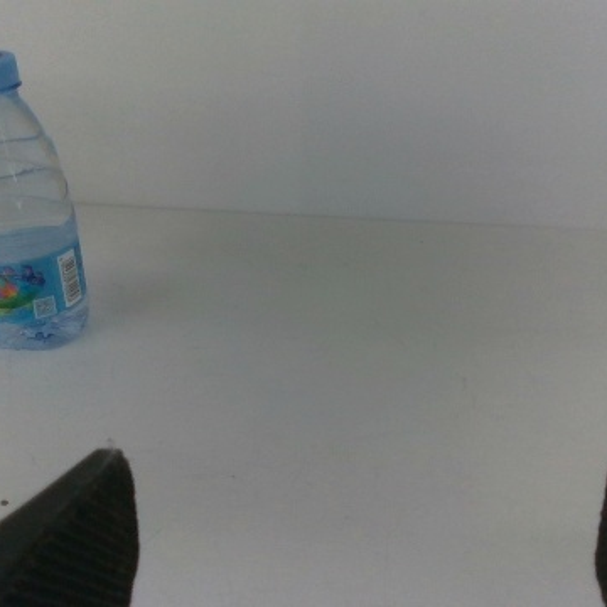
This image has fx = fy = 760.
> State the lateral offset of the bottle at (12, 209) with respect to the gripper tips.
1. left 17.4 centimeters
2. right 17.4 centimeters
1
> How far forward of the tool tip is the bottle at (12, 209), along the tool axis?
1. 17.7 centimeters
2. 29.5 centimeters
2
